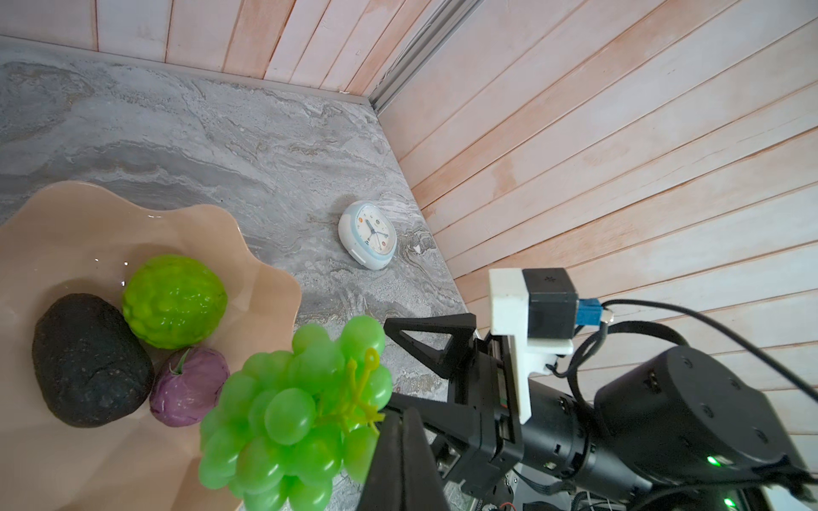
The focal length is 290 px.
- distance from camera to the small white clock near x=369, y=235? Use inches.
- 17.4 in
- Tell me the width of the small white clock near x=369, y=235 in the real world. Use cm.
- 10.4 cm
